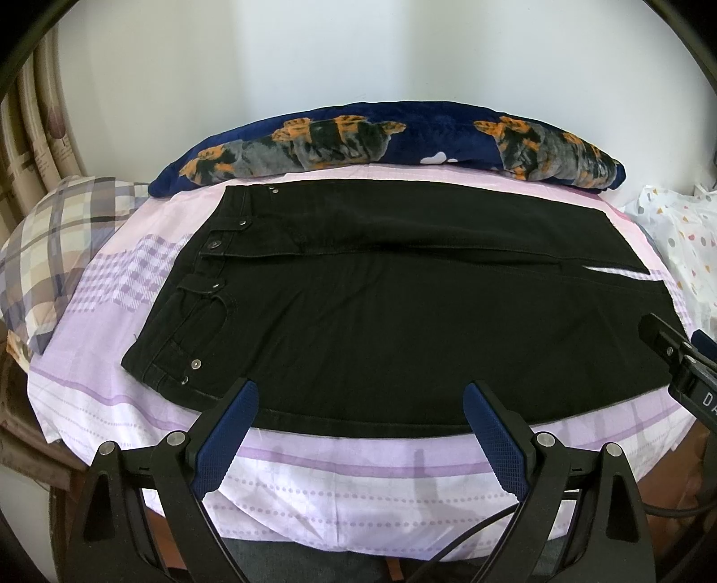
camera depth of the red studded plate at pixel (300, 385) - Not in frame.
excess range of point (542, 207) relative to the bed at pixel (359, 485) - 0.208 m.
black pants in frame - Y.
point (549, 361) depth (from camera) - 0.187 m.
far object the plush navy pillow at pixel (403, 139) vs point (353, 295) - The plush navy pillow at pixel (403, 139).
